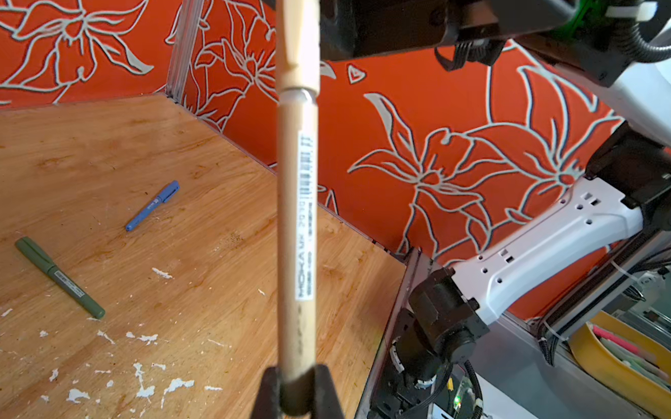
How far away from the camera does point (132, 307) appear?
0.39 meters

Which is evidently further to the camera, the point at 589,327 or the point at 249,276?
the point at 589,327

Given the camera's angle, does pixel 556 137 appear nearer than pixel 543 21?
No

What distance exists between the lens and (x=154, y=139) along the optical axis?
656mm

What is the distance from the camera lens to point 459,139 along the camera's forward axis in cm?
70.1

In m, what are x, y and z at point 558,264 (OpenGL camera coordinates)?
(0.243, -0.056, -0.414)

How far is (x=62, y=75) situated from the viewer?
59.8 centimetres

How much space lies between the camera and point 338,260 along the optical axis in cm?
64.1

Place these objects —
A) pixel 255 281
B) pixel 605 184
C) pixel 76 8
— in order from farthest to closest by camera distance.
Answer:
pixel 76 8 → pixel 255 281 → pixel 605 184

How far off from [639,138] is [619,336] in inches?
24.42

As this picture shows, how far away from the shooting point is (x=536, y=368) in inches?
26.67

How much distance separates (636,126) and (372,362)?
15.06 inches

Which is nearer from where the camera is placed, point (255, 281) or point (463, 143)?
point (255, 281)

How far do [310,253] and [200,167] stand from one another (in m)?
0.63

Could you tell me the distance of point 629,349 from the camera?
2.700 ft

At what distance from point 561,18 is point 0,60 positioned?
76.0 cm

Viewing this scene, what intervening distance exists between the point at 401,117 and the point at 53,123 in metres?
0.66

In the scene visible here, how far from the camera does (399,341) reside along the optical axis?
515 mm

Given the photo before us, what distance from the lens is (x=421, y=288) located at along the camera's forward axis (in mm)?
475

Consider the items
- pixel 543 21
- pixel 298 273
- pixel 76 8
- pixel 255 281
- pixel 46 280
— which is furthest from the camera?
pixel 76 8

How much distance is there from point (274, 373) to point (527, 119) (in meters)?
0.69

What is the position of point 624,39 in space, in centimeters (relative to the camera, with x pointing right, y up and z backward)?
(16.7, 9.4, -21.6)

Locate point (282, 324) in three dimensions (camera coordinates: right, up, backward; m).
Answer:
(-0.014, -0.028, -0.092)
